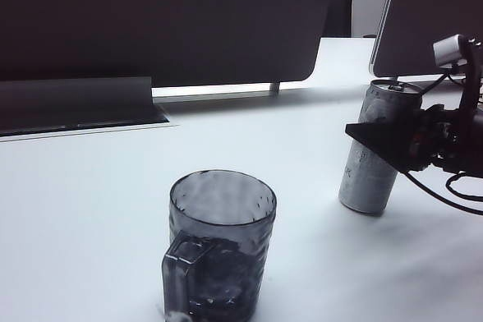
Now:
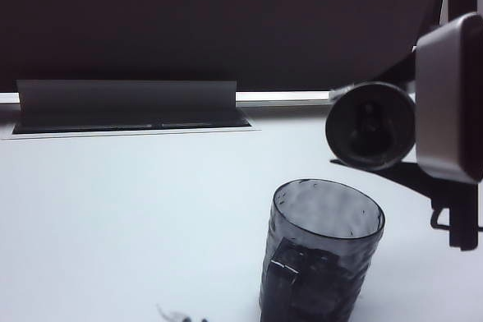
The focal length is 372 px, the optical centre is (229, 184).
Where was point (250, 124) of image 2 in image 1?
[168, 120]
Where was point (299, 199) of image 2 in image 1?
[202, 190]
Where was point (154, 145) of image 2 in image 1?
[63, 147]
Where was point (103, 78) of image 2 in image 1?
[1, 78]
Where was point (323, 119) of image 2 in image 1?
[240, 111]
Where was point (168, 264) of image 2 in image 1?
[75, 271]
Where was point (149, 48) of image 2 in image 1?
[52, 44]
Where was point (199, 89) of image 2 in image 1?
[111, 86]
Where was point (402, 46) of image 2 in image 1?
[309, 38]
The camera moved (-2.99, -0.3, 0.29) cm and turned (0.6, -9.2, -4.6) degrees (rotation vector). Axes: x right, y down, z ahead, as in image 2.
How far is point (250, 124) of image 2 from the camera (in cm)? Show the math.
Match in image 1: (168, 120)
Lens distortion: small
Corrected for the turn = (168, 120) rotated by (-0.6, 9.2, 4.6) degrees = (233, 123)
Parallax in x = 233 − 250 = -17 px
Pixels from centre = 233 − 229 = 4 px
Depth = (focal length × move right − pixels from centre × move ahead) / parallax = (372 × (-2.99) − 4 × 0.29) / (-17) = (-1112.28 − 1.16) / (-17) = -1113.44 / (-17) = 65.5 cm
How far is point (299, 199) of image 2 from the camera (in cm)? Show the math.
Match in image 1: (202, 190)
Lens distortion: small
Corrected for the turn = (202, 190) rotated by (-0.6, 9.2, 4.6) degrees = (261, 194)
Parallax in x = 261 − 299 = -38 px
Pixels from centre = 261 − 229 = 32 px
Depth = (focal length × move right − pixels from centre × move ahead) / parallax = (372 × (-2.99) − 32 × 0.29) / (-38) = (-1112.28 − 9.28) / (-38) = -1121.56 / (-38) = 29.5 cm
